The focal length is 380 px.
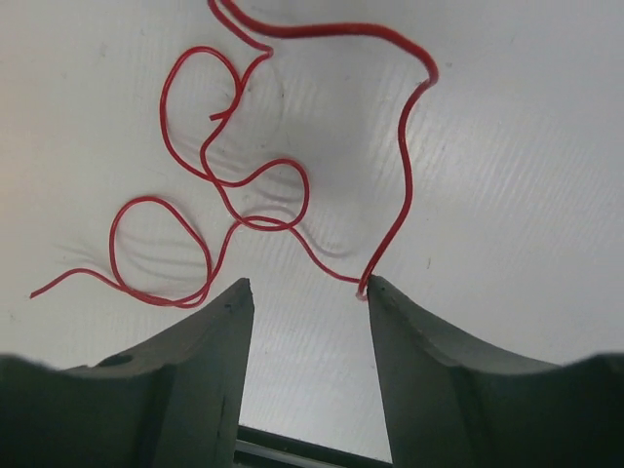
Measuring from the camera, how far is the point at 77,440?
4.4 centimetres

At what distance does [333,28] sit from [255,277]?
0.475ft

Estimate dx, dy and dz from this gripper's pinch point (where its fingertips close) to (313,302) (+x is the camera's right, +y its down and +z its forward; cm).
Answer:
(0.2, 2.3, 9.3)

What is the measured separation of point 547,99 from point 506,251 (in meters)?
0.084

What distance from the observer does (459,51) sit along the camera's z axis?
0.186 m

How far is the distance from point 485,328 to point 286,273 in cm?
13.3

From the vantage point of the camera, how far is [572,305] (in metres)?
0.236

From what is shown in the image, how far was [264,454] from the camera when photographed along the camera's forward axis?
0.299 m

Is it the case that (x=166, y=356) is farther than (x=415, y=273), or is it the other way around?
(x=415, y=273)

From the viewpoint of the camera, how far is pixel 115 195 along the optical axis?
22.2 cm

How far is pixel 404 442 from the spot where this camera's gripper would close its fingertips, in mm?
70

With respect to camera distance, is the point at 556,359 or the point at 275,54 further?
the point at 556,359

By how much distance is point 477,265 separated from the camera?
0.749 feet

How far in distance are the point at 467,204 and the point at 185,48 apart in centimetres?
17.2

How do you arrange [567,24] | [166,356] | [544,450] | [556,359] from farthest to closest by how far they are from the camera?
[556,359] > [567,24] > [166,356] > [544,450]

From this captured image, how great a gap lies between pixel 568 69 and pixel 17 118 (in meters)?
0.292

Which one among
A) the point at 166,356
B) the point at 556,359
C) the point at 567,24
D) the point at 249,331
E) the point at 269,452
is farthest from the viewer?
the point at 269,452

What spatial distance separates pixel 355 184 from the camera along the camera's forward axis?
0.699 feet

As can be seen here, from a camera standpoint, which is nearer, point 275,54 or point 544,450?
point 544,450

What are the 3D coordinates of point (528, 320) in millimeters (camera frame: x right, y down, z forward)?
(138, 52, 241)

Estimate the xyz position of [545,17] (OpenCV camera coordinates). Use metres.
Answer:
(0.111, -0.106, 0.179)

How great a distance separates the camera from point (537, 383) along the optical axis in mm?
42

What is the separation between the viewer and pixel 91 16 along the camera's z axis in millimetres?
187

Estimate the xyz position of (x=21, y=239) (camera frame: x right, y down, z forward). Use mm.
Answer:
(-182, 0, 235)

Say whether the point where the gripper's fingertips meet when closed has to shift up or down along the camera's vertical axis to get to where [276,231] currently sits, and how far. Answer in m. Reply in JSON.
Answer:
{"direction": "up", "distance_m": 0.022}

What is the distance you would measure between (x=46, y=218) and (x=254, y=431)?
8.18 inches

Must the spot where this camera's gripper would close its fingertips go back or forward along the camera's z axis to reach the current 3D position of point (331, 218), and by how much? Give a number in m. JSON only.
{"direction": "forward", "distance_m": 0.072}
